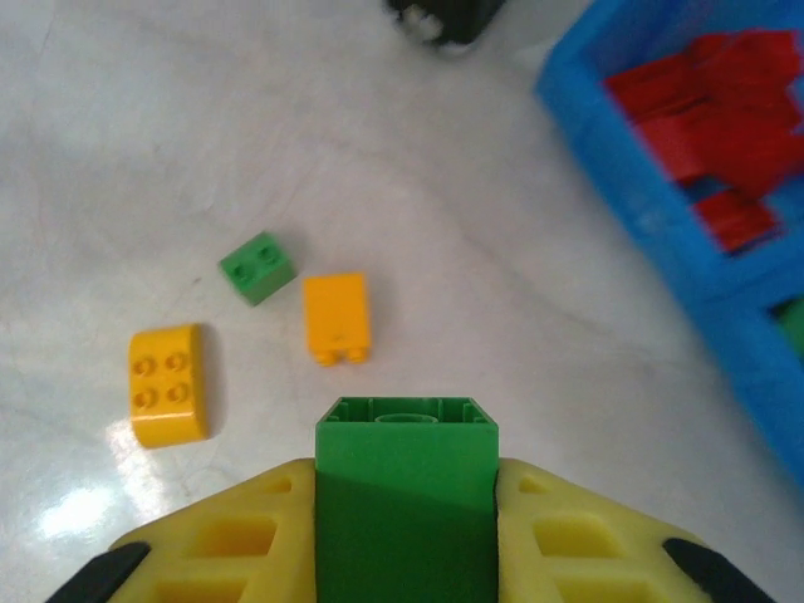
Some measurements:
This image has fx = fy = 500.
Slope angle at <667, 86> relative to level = 0°
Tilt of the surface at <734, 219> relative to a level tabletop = 2°
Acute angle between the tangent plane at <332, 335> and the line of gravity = 87°
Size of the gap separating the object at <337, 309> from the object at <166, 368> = 6 cm
